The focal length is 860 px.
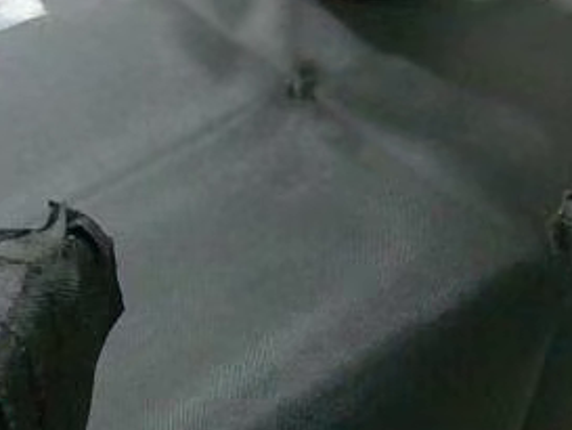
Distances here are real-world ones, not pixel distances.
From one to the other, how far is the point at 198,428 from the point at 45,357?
0.207ft

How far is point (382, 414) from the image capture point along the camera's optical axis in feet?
0.507

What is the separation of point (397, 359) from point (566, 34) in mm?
108

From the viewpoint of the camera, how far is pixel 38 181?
18.2 centimetres

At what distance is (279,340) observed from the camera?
0.150 meters

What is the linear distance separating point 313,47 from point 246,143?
0.041 m

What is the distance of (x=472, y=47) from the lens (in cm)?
21.4

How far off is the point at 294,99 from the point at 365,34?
33 mm

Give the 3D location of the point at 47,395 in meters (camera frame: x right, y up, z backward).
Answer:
(-0.022, -0.017, -0.081)

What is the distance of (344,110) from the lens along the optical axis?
197 mm

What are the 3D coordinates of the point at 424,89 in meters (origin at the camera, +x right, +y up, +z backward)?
(0.033, 0.030, -0.202)

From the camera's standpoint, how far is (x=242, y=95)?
0.202m

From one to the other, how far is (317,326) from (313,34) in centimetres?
9.5

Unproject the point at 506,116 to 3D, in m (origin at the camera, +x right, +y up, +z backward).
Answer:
(0.050, 0.023, -0.193)

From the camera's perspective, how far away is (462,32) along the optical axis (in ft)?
0.718

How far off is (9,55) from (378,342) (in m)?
0.125

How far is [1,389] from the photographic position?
0.070 m

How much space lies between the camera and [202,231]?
170 mm
